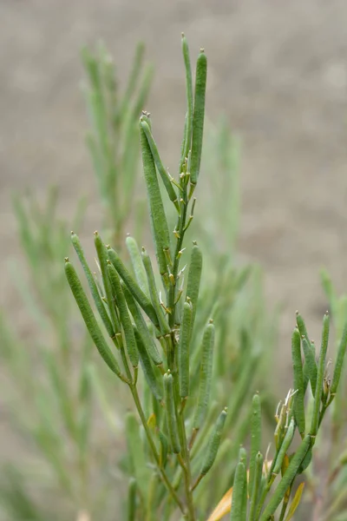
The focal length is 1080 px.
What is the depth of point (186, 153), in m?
0.30
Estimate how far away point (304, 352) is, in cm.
30.6
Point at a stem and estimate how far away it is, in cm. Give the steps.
Pixel: (155, 450)
Edges: (129, 385), (183, 514)
Size in the image = sqrt((183 - 129)^2 + (514 - 385)^2) = 140 px
Real size: about 4.0 cm
Depth = focal length * real size / size in the image = 1080 * 4.0 / 140 = 30.9 cm
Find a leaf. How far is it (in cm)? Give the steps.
Pixel: (295, 501)
Edges: (287, 520), (303, 482)
Size in the image = sqrt((303 - 287)^2 + (520 - 482)^2) = 41 px
Real size: about 1.2 cm
Depth = focal length * real size / size in the image = 1080 * 1.2 / 41 = 31.6 cm
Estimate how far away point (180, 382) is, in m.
0.31
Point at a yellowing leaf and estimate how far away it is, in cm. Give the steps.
Pixel: (227, 501)
Edges: (209, 520), (269, 461)
Size in the image = sqrt((269 - 209)^2 + (520 - 461)^2) = 84 px
Real size: about 2.7 cm
Depth = focal length * real size / size in the image = 1080 * 2.7 / 84 = 34.7 cm
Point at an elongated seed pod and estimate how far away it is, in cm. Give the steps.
Pixel: (155, 204)
Edges: (140, 124), (166, 272)
Size in the image = sqrt((166 - 140)^2 + (272 - 124)^2) = 150 px
Real size: about 4.1 cm
Depth = focal length * real size / size in the image = 1080 * 4.1 / 150 = 29.5 cm
